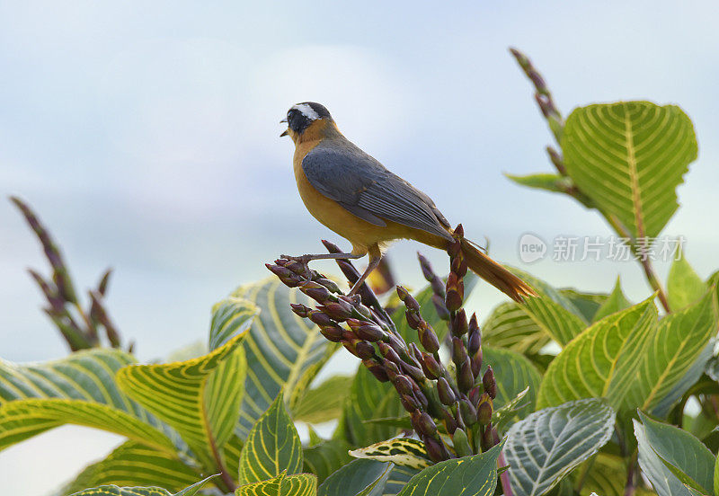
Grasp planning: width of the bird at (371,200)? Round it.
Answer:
7 cm
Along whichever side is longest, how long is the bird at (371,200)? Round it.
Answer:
16 cm
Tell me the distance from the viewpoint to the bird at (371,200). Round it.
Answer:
60 cm
